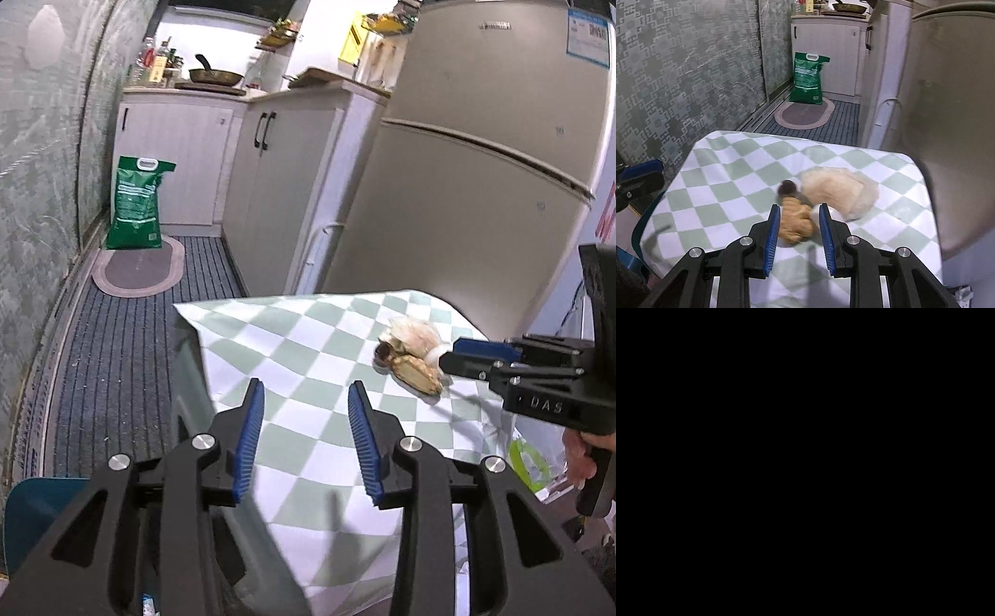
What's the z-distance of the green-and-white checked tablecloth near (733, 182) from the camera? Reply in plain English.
Its depth is about 7.6 inches.
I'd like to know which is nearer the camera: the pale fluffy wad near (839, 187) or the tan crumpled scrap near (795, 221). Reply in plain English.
The tan crumpled scrap is closer.
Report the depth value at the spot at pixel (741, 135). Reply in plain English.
It's about 9.6 inches away.
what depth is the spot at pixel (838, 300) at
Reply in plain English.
Roughly 3.5 inches.
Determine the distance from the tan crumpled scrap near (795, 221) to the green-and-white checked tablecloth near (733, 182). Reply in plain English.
Approximately 3.9 inches.
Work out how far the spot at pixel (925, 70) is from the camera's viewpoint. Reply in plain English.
That's 8.3 inches.
